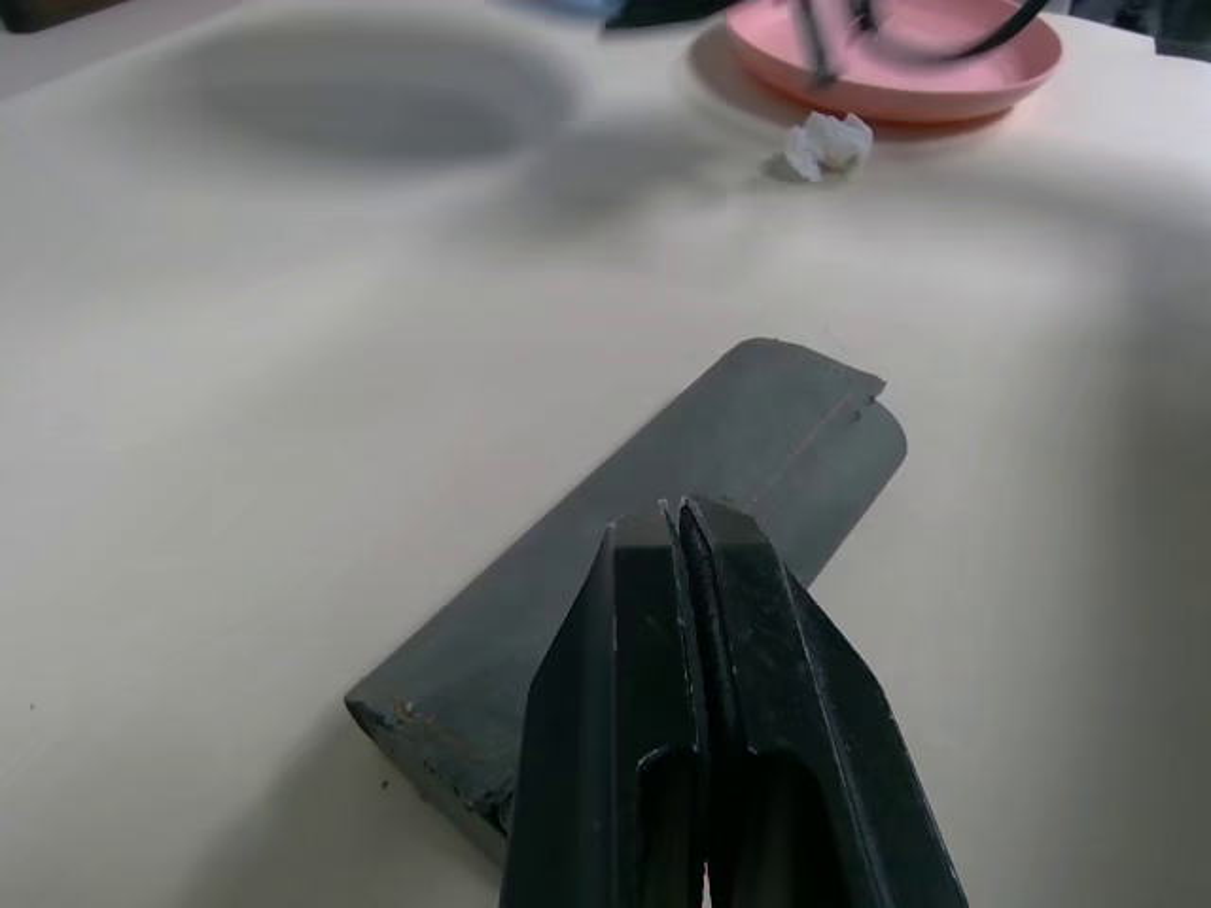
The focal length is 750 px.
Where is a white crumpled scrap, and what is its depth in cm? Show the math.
Location: (827, 142)
Edge pixels: (786, 146), (871, 146)
Size in pixels = 871 − 786 = 85 px
Real size ≈ 4.1 cm
Distance from the camera = focal length × real size ÷ size in pixels = 750 × 4.1 ÷ 85 = 36.2 cm
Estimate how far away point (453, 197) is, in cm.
32.3
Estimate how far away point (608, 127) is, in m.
0.372
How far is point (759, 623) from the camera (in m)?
0.067
